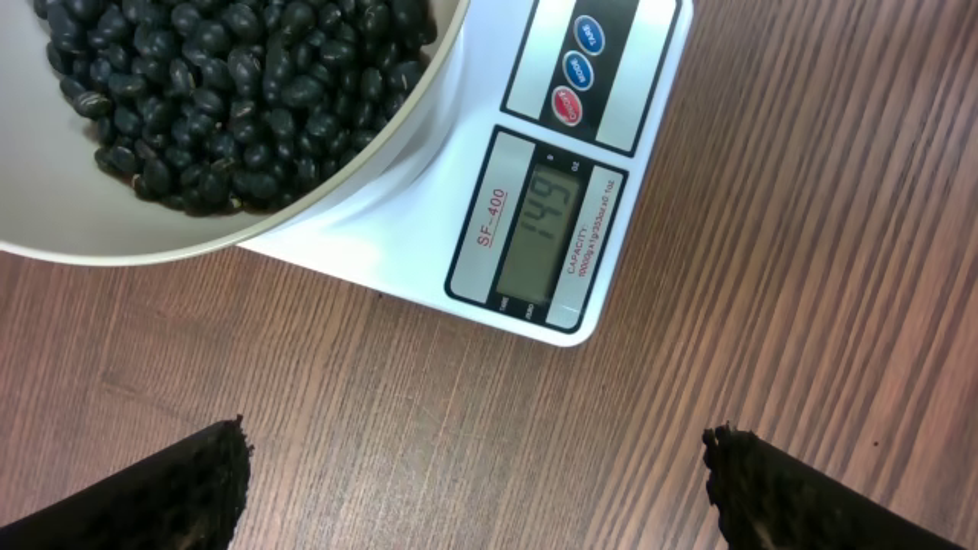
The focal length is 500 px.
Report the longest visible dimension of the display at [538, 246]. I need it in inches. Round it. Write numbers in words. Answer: Two inches.
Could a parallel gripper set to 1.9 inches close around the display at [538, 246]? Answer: Yes.
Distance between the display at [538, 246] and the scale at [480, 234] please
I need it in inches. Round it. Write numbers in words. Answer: One inch.
